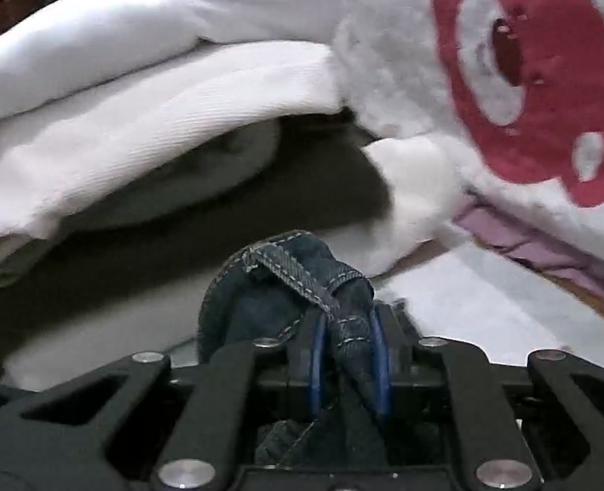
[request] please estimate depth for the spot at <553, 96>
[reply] approx. 34.6 cm
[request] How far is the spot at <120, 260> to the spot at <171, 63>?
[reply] approx. 13.2 cm
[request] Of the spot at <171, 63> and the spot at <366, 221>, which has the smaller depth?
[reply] the spot at <171, 63>
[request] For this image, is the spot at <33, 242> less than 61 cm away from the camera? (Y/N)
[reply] Y
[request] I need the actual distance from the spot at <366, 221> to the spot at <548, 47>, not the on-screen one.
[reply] approx. 18.6 cm
